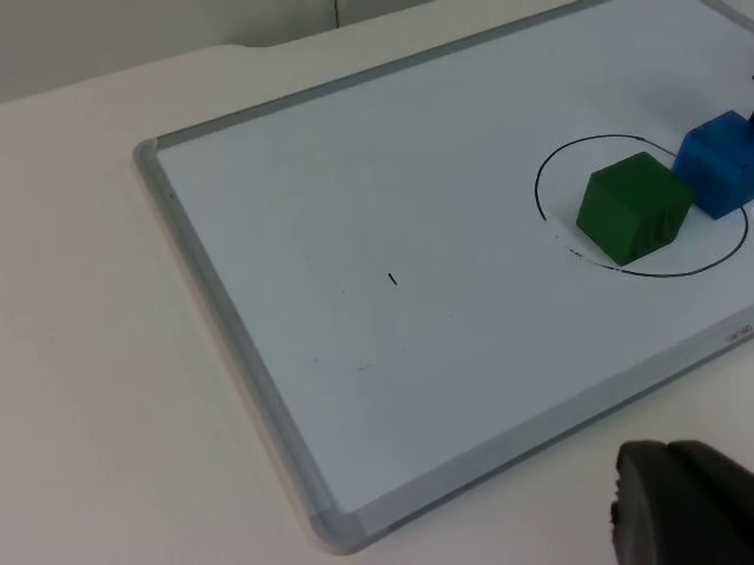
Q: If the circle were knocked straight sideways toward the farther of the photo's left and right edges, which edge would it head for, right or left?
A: left
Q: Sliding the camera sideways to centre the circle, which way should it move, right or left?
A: right
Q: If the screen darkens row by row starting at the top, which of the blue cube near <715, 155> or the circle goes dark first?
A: the blue cube
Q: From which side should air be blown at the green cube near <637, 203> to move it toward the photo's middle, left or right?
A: right
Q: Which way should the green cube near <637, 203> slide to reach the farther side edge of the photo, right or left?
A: left
